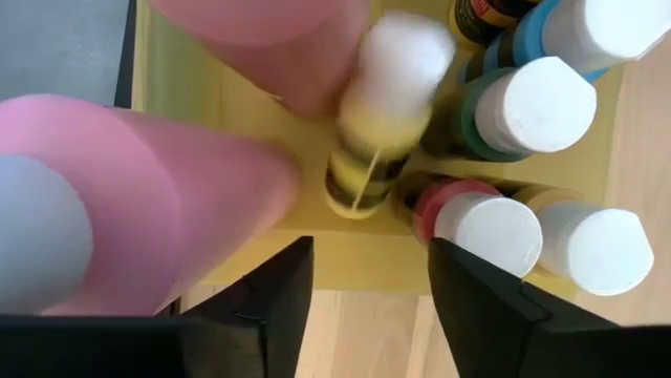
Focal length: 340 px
Since the tall pink bottle at pixel (137,214) won't move, the tiny yellow bottle at pixel (377,132) must go to the left in the image to meet it.
The answer for where the tiny yellow bottle at pixel (377,132) is vertically in the image relative to the tall pink bottle at pixel (137,214) is up.
the tall pink bottle at pixel (137,214) is the destination; in depth from the camera, the tiny yellow bottle at pixel (377,132) goes closer
